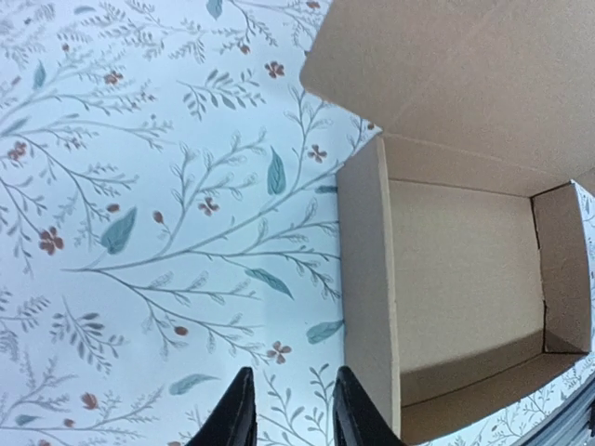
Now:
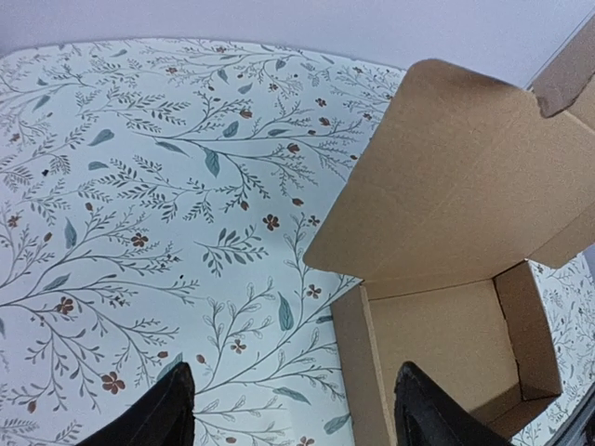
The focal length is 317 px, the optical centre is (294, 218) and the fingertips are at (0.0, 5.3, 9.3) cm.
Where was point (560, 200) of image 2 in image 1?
out of view
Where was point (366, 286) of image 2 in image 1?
[385, 140]
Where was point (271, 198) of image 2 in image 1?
[278, 46]
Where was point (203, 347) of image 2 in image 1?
[163, 203]
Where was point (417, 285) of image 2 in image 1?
[446, 172]
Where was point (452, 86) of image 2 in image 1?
out of view
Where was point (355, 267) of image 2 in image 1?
[372, 101]
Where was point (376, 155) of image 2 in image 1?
out of view
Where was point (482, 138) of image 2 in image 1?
out of view
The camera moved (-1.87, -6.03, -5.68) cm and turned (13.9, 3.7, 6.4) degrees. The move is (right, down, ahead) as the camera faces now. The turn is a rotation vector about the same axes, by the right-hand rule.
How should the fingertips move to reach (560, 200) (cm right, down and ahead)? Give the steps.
Match in image 1: out of view, so can't triangulate
Depth ≈ 20.1 cm
Right of the camera ≈ 22.2 cm
Down from the camera ≈ -1.5 cm
From the fingertips = (right, down, depth) − fingertips = (22.2, -1.5, 20.1) − (0.0, 5.3, 9.3) = (22.2, -6.8, 10.8) cm
Between the fingers? no
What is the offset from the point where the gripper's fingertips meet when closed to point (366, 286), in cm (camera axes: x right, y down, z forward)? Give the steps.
Match in image 1: (385, 140)
Lens distortion: small
Without the rotation = (385, 140) rotated by (-13.9, -3.7, -6.4) degrees = (356, 211)
Disparity in y = 211 − 286 = -75 px
Pixels from centre = 211 − 218 = -7 px
Depth = (focal length × move down − pixels from centre × move ahead) ÷ disparity = (317 × (-6.03) − (-7) × (-5.68)) ÷ (-75) = (-1911.51 − 39.76) ÷ (-75) = -1951.27 ÷ (-75) = 26.0 cm
Right of the camera ≈ 6.1 cm
Down from the camera ≈ 5.8 cm
From the fingertips = (right, down, depth) − fingertips = (6.1, 5.8, 26.0) − (0.0, 5.3, 9.3) = (6.1, 0.5, 16.7) cm
Between the fingers? no
